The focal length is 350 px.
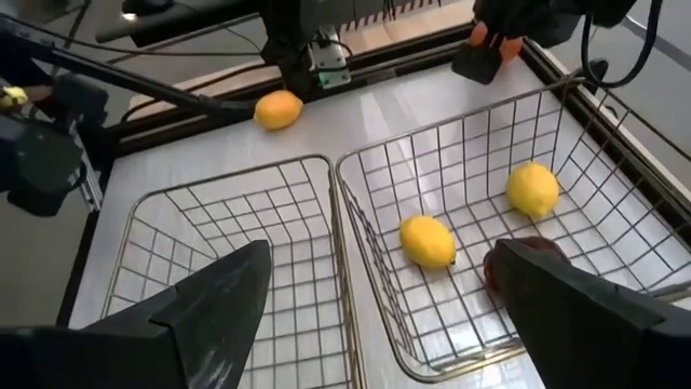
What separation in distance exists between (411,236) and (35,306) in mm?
515

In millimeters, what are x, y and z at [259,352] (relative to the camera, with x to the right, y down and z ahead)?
(-101, 168, 379)

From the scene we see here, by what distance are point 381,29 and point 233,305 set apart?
0.72 metres

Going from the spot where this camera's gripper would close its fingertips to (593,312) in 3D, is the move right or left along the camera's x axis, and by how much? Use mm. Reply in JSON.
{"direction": "right", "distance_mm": 37}

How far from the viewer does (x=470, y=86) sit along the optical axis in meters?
0.56

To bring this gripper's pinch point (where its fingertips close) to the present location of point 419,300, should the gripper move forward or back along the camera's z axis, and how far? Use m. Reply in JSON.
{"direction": "forward", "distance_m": 0.272}

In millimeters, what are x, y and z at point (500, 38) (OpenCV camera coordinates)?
(186, -200, 436)

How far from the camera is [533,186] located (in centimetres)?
38.5

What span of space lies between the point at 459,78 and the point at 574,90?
0.555 feet

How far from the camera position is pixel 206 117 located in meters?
0.62

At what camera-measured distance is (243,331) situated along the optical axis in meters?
0.09

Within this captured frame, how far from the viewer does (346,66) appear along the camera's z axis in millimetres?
626

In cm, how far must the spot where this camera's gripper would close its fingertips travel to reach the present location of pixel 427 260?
28.1

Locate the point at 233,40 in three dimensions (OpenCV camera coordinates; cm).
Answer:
(-26.4, -35.1, 77.4)

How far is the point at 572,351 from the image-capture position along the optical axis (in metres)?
0.07

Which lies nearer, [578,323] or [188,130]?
[578,323]

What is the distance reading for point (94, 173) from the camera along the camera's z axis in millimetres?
578

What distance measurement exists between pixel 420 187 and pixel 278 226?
0.20m

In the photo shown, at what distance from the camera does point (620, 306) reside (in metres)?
0.07

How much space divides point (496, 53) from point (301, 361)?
42.6 cm

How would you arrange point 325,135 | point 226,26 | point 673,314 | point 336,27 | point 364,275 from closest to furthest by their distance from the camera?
point 673,314 → point 364,275 → point 325,135 → point 336,27 → point 226,26

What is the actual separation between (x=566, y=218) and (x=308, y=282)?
312 mm

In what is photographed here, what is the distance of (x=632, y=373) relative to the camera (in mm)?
60

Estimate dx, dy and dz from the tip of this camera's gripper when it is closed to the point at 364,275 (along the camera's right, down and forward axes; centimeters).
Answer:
(0.4, 7.1, 29.9)

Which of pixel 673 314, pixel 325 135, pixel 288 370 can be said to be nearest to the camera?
pixel 673 314

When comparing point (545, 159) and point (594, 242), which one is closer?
point (594, 242)
